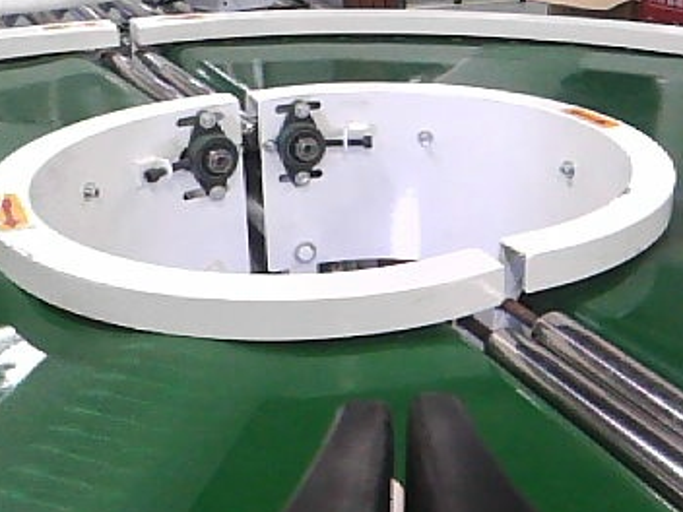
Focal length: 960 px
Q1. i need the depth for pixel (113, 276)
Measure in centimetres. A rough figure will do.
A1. 69 centimeters

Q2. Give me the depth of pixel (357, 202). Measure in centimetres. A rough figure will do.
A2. 122 centimeters

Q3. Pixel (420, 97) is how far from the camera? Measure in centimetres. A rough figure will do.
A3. 117 centimeters

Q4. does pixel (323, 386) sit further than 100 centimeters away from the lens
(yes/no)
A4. no

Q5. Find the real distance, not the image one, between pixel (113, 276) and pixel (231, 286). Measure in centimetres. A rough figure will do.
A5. 9 centimeters

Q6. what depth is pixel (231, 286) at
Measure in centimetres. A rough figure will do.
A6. 67 centimeters

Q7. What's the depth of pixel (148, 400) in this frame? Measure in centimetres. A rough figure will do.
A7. 61 centimeters

